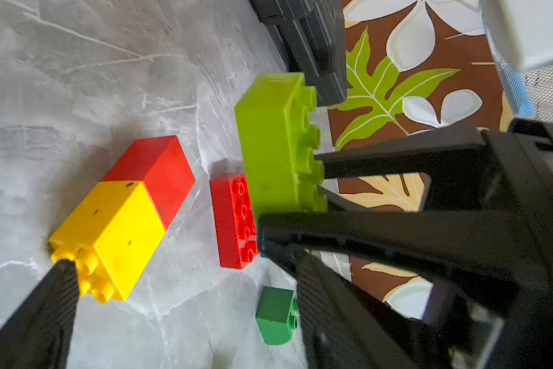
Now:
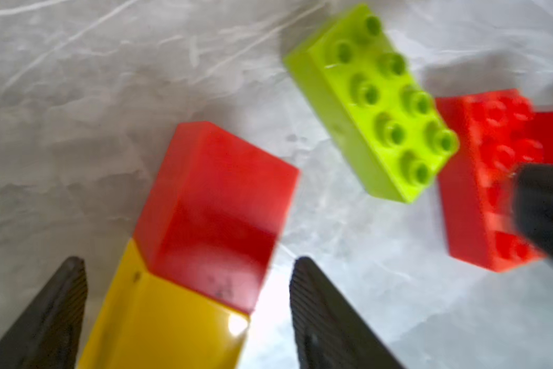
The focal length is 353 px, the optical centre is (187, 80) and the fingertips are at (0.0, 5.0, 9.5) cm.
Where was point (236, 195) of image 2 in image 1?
[174, 167]
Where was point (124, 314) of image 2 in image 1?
[122, 200]
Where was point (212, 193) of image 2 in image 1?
[167, 164]
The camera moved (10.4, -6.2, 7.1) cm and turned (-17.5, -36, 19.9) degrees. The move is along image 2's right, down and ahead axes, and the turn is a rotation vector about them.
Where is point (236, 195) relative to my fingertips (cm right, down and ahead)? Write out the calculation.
Match in image 1: (174, 167)
Lens distortion: small
Without the rotation = (174, 167) rotated by (17.5, 36, -19.9) degrees = (436, 17)
Parallax in x = 436 - 236 = 200 px
Pixels from centre = 436 - 187 = 249 px
Depth = (focal length · move right - pixels from centre · move ahead) / parallax = (353 · 10.4 - 249 · 7.1) / 200 = (3671.2 - 1767.9) / 200 = 1903.3 / 200 = 9.5 cm
Right of the camera ≈ 1.3 cm
Down from the camera ≈ 2.9 cm
Offset = (right, down, depth) - fingertips = (1.3, 2.9, 9.5) - (0.0, 5.0, 9.5) = (1.3, -2.1, 0.0) cm
If I closed now, would that point be between the fingertips? no
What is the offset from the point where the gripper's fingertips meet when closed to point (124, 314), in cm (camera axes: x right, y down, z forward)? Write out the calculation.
Match in image 1: (122, 200)
Lens distortion: small
Without the rotation = (122, 200) rotated by (17.5, 36, -19.9) degrees = (380, 68)
Parallax in x = 380 - 124 = 256 px
Pixels from centre = 380 - 187 = 193 px
Depth = (focal length · move right - pixels from centre · move ahead) / parallax = (353 · 10.4 - 193 · 7.1) / 256 = (3671.2 - 1370.3) / 256 = 2300.9 / 256 = 9.0 cm
Right of the camera ≈ -1.6 cm
Down from the camera ≈ 5.6 cm
Offset = (right, down, depth) - fingertips = (-1.6, 5.6, 9.0) - (0.0, 5.0, 9.5) = (-1.6, 0.6, -0.5) cm
If I closed now, would that point be between the fingertips? yes
